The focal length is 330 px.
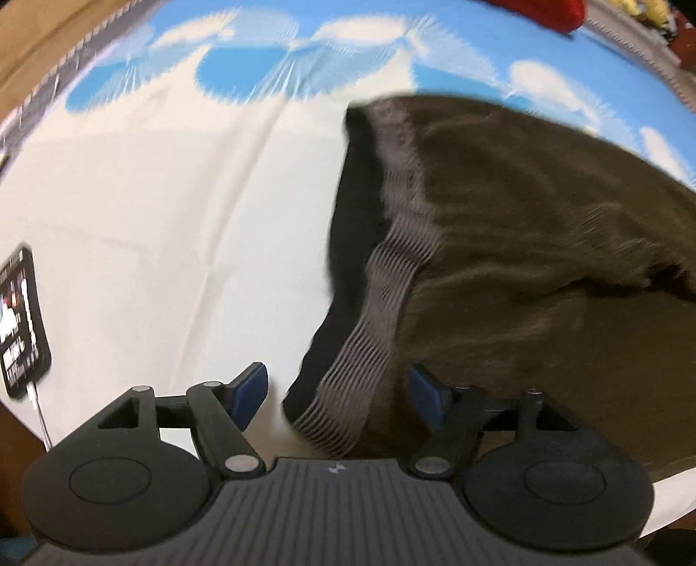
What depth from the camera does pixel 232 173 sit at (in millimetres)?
261

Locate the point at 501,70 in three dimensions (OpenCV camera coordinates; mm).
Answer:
(235, -319, 344)

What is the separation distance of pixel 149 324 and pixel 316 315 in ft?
0.421

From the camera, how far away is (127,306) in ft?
0.715

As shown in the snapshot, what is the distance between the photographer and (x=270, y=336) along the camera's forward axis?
0.214 meters

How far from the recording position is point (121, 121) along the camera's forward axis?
294 millimetres

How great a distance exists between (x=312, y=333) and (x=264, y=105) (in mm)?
244

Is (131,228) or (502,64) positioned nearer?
(131,228)

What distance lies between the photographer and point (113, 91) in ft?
1.050

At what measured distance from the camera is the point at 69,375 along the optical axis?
0.640ft

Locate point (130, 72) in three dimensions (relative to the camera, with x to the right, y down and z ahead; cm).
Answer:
(-32.4, -34.0, 33.5)

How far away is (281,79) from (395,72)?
13.5 cm

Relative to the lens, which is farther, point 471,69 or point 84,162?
point 471,69

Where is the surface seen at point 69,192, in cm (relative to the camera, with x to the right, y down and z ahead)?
(-30.6, -11.2, 25.9)

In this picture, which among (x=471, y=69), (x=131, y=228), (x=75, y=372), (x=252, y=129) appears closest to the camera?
(x=75, y=372)

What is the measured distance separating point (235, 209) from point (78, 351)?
184 millimetres

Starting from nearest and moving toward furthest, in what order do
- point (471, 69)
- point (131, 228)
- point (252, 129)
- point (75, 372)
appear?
point (75, 372), point (131, 228), point (252, 129), point (471, 69)

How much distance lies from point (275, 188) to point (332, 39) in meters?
0.280

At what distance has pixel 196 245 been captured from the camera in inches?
9.30

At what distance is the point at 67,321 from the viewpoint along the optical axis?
0.690 feet

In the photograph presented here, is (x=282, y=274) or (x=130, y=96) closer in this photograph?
(x=282, y=274)

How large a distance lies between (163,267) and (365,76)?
0.296 metres

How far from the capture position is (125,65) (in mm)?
345
